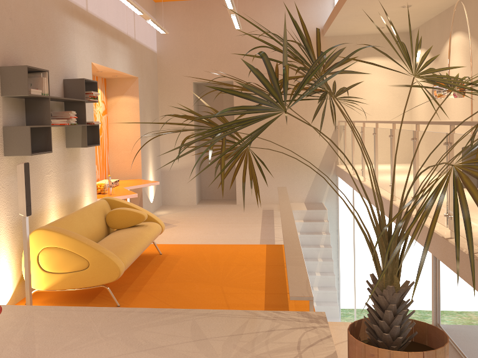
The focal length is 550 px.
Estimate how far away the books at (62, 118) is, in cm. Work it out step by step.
Opposite edges: (51, 118), (77, 118)
Actual size ≈ 27.8 cm
Apparent size = 77 - 51 = 26 px
Depth = focal length × actual size / apparent size = 550 × 27.8 / 26 = 588.1 cm
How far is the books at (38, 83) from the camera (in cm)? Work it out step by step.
Opposite edges: (38, 71), (38, 94)
Actual size ≈ 21.8 cm
Apparent size = 94 - 71 = 23 px
Depth = focal length × actual size / apparent size = 550 × 21.8 / 23 = 521.3 cm
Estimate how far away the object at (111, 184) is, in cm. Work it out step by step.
Opposite edges: (109, 174), (110, 194)
Actual size ≈ 28.3 cm
Apparent size = √((110 - 109)² + (194 - 174)²) = 20 px
Depth = focal length × actual size / apparent size = 550 × 28.3 / 20 = 778.2 cm
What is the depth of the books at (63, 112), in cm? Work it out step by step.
Opposite edges: (51, 113), (75, 112)
Actual size ≈ 25.6 cm
Apparent size = √((75 - 51)² + (113 - 112)²) = 24 px
Depth = focal length × actual size / apparent size = 550 × 25.6 / 24 = 586.7 cm
